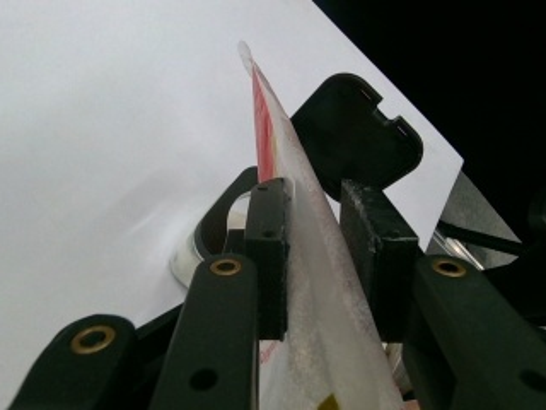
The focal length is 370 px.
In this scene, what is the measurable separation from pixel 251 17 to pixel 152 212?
26.1cm

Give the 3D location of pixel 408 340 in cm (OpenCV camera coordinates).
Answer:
(3.0, 3.0, 8.0)

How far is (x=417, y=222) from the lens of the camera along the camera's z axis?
0.421 m

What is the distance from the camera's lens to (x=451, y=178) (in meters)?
0.479

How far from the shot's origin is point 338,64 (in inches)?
18.04

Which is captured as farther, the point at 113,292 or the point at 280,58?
the point at 280,58

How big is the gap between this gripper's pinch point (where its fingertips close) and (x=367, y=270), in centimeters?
3.2

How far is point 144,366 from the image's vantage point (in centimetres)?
6.7

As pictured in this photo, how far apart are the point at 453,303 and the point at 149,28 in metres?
0.366

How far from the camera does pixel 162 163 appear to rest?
0.305 m

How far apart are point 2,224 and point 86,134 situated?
0.285 feet

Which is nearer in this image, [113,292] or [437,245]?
[113,292]

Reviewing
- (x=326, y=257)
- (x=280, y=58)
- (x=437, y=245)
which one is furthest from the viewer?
(x=437, y=245)

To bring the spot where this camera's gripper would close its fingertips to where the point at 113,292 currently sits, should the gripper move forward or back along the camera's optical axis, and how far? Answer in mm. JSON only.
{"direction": "forward", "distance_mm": 142}

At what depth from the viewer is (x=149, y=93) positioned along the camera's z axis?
1.055 ft

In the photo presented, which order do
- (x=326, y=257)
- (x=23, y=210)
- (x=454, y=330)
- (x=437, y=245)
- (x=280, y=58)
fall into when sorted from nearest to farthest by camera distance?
(x=454, y=330), (x=326, y=257), (x=23, y=210), (x=280, y=58), (x=437, y=245)

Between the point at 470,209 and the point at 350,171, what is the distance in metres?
1.540

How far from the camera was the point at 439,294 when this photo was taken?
0.222 feet

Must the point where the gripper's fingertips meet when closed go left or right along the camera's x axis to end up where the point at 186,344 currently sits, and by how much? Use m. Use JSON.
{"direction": "left", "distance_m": 0.024}

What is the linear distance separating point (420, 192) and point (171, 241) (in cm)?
30.3

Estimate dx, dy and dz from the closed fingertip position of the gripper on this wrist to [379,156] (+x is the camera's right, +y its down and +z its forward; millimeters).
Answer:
(52, -31, 106)

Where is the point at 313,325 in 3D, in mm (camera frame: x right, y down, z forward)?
(9, 26, 81)

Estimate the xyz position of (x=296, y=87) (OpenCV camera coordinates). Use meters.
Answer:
(0.026, -0.129, 0.409)

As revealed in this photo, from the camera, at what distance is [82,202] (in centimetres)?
26.5

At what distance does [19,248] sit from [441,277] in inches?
10.05

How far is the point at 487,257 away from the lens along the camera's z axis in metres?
1.506

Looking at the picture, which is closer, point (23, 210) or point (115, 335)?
point (115, 335)
